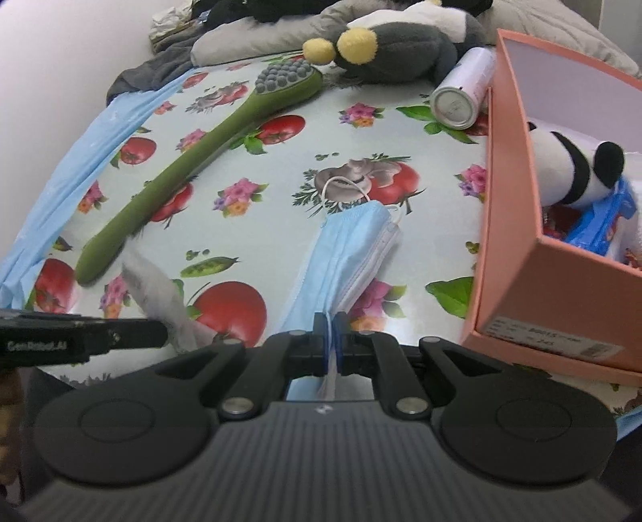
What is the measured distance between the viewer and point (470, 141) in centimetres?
30.1

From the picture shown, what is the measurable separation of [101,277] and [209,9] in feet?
5.899

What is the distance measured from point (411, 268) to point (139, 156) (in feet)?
1.434

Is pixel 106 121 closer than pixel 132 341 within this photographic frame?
No

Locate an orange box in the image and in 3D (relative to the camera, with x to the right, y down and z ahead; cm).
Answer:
[510,225], at (9.1, -1.2, 12.7)

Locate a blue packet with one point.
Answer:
(602, 221)

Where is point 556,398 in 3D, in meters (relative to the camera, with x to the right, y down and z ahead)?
(0.058, 0.038, 0.051)

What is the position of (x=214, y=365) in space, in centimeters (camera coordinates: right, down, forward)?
(-3.3, 3.4, 7.9)

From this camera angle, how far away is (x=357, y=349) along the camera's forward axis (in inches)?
4.17

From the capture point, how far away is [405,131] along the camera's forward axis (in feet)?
1.071

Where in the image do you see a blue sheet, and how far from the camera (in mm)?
(80, 161), 485 mm

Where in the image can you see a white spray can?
(462, 92)

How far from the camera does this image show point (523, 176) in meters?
0.112

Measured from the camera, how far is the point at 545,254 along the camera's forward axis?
0.084m

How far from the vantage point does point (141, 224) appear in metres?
0.309

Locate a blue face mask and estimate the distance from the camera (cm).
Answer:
(349, 257), 18.9 cm

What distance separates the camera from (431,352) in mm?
89

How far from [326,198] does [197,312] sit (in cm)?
15.7

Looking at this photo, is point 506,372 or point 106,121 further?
point 106,121

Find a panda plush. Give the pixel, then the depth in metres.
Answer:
(574,169), 0.158 metres

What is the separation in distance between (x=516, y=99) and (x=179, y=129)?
0.479 metres

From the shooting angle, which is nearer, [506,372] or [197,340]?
[506,372]

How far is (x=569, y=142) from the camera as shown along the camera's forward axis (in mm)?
163
